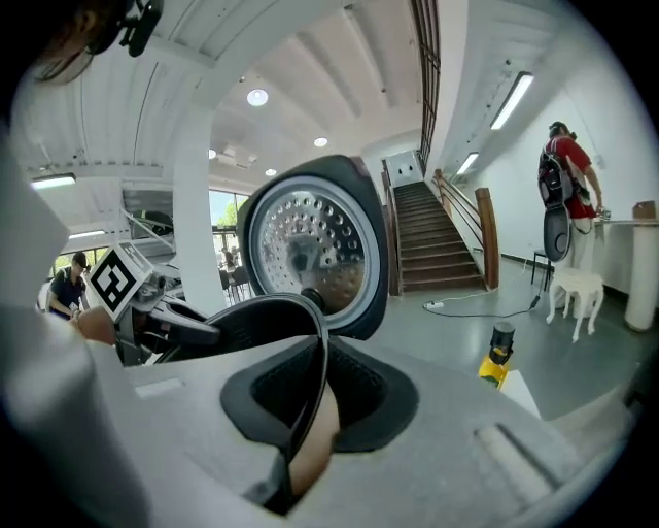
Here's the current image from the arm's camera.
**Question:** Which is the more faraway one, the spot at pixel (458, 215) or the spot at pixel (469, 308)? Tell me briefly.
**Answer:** The spot at pixel (458, 215), it's more distant.

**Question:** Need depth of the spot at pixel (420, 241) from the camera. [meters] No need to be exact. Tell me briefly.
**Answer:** It's about 2.7 m away.

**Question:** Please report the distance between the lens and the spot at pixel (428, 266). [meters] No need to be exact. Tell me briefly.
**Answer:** The depth is 2.2 m.

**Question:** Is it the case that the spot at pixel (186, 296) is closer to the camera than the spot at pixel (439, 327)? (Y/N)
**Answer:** Y

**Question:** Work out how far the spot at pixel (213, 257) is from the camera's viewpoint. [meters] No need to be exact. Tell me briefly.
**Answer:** Estimated at 1.0 m.

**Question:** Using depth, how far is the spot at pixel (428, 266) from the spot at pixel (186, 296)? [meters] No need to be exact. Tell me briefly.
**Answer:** 3.0 m or so.

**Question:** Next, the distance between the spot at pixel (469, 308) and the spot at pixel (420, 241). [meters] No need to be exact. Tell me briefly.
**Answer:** Around 1.7 m.

